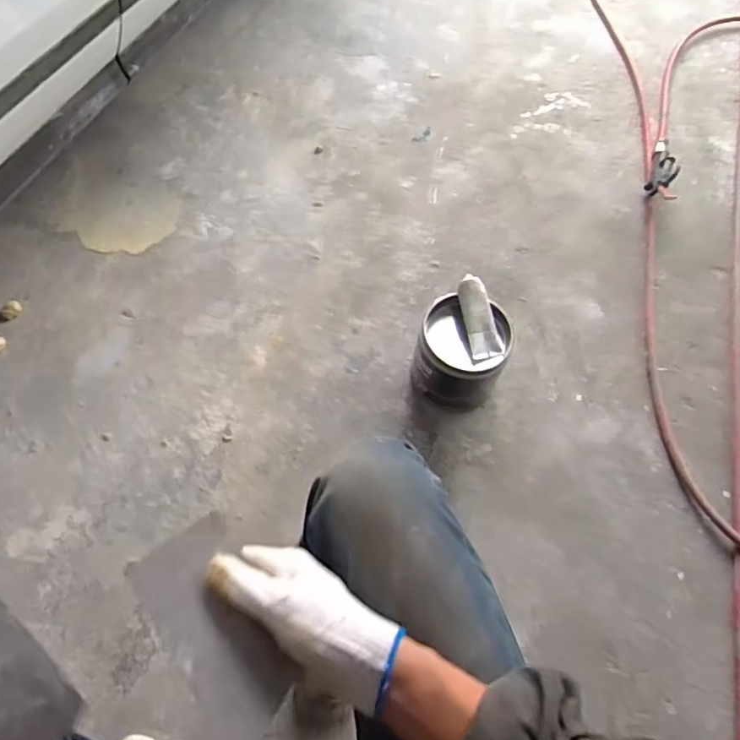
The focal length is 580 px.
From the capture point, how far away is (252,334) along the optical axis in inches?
42.96

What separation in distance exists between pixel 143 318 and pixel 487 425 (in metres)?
0.686

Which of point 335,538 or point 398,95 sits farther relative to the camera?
point 398,95

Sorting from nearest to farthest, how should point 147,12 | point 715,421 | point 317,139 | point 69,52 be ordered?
point 69,52 → point 147,12 → point 715,421 → point 317,139

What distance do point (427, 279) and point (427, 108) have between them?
54.7cm

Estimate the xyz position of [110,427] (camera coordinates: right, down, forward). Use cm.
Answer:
(-46.4, 9.7, 102.2)

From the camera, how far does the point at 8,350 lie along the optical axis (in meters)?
1.067

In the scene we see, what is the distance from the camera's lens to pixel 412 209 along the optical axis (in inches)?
49.39

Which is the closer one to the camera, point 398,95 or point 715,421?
point 715,421

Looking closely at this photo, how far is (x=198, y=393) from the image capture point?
105.5 centimetres

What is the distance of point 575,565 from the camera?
96.6 cm

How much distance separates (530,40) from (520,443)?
1089 millimetres

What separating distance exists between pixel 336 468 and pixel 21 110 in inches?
29.13

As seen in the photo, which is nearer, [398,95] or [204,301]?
[204,301]

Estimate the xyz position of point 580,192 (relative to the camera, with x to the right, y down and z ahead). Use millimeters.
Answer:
(482, -414, 1312)

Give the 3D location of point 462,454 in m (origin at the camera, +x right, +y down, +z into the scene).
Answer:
(0.156, 0.139, 1.020)

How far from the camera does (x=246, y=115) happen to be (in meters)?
1.349

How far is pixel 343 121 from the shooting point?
4.483 feet

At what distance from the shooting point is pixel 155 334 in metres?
1.091

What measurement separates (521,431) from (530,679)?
0.656 meters

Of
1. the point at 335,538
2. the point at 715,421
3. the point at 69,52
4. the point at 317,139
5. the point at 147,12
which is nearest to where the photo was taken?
the point at 335,538

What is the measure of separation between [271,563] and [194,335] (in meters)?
0.766

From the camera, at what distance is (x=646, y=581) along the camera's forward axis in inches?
37.63
